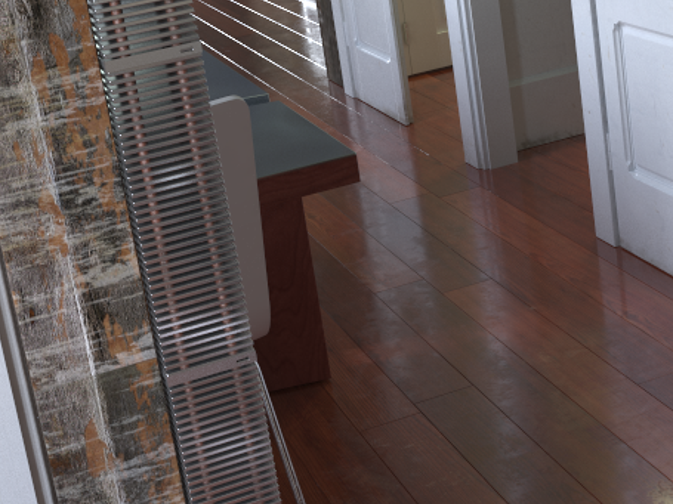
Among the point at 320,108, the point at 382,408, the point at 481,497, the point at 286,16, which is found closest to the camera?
the point at 481,497

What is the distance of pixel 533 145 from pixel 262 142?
196 cm

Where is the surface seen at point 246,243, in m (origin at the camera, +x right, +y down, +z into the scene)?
(-0.14, -0.01, 2.07)

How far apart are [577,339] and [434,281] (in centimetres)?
52

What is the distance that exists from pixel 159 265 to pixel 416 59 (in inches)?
155

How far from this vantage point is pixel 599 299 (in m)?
3.25

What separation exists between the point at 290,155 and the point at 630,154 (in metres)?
1.20

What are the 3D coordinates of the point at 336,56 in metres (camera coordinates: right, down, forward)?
(0.00, -0.81, 5.40)

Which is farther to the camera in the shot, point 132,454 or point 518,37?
point 518,37

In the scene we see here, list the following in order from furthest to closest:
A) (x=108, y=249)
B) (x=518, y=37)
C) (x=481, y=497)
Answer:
1. (x=518, y=37)
2. (x=481, y=497)
3. (x=108, y=249)

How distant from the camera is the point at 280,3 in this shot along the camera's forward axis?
7.33 metres

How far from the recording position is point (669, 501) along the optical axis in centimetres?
245

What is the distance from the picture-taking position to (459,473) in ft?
8.65

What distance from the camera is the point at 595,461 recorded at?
261 cm

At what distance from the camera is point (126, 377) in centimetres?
162

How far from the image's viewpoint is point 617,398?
9.22 ft

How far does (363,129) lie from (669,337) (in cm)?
203

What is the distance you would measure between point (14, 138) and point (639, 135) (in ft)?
6.95

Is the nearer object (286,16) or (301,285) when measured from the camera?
(301,285)

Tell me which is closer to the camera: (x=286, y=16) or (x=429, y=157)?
(x=429, y=157)

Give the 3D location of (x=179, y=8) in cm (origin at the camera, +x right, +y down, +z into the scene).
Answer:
(-18, -28, 149)

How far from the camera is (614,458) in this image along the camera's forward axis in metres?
2.61

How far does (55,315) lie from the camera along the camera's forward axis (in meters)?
1.57
